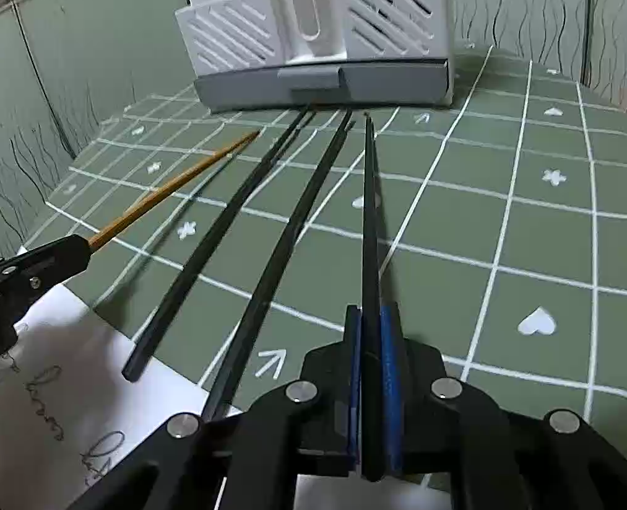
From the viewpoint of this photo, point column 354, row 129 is 26.6 cm away.
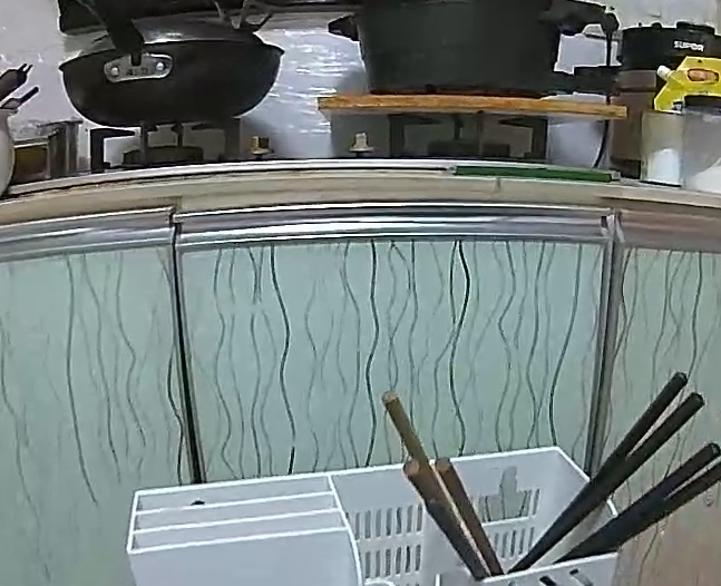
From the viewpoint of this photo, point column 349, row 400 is 72.9 cm away.
